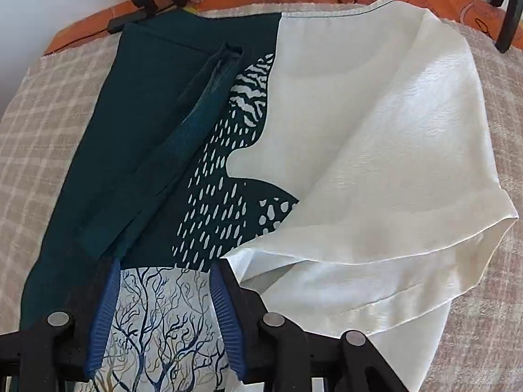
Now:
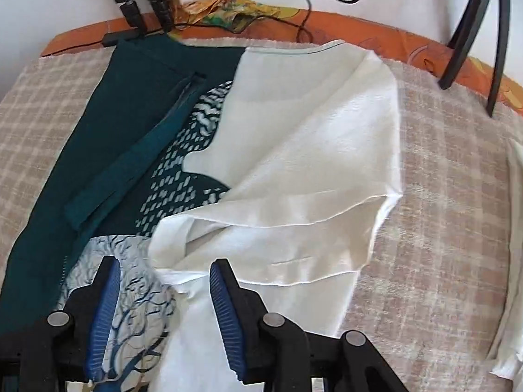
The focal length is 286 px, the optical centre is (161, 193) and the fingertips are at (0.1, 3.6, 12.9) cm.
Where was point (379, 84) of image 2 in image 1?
[450, 46]
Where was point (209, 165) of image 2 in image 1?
[261, 167]
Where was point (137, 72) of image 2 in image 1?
[153, 56]
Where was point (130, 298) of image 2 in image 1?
[172, 348]
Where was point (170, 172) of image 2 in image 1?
[211, 179]
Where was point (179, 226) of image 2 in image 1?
[238, 261]
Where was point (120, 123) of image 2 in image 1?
[138, 120]
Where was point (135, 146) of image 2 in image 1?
[162, 147]
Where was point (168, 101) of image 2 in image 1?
[196, 86]
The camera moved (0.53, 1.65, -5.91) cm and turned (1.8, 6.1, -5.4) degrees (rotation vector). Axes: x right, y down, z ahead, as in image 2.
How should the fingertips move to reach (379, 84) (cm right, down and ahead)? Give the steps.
Match in image 1: (450, 46)
Lens distortion: too large to triangulate
Estimated depth ≈ 18.9 cm
Right of the camera ≈ 19.9 cm
Down from the camera ≈ -9.9 cm
From the fingertips = (right, down, depth) - fingertips = (19.9, -9.9, 18.9) - (0.1, 3.6, 12.9) = (19.8, -13.5, 6.0) cm
If I closed now, would that point be between the fingertips? no
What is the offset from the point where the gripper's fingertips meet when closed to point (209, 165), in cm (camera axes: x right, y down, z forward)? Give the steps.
Match in image 1: (261, 167)
Lens distortion: too large to triangulate
Estimated depth ≈ 23.1 cm
Right of the camera = (x - centre x) · depth / focal length = (209 - 161) · 23.1 / 286 = 3.9 cm
Down from the camera = (y - centre y) · depth / focal length = (165 - 193) · 23.1 / 286 = -2.3 cm
From the fingertips = (right, down, depth) - fingertips = (3.9, -2.3, 23.1) - (0.1, 3.6, 12.9) = (3.8, -5.9, 10.2) cm
If I closed now, would that point be between the fingertips? no
